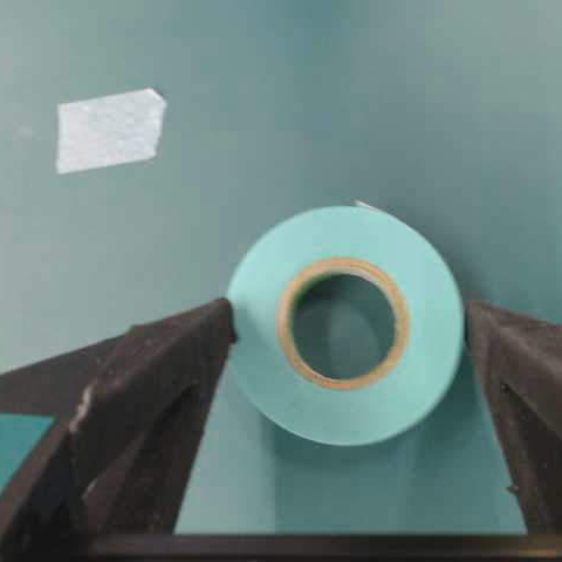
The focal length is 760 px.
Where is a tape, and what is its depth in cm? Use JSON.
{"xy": [320, 245], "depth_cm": 17.1}
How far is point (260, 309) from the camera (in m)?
0.170
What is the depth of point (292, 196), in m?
0.185
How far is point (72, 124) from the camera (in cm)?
18.9
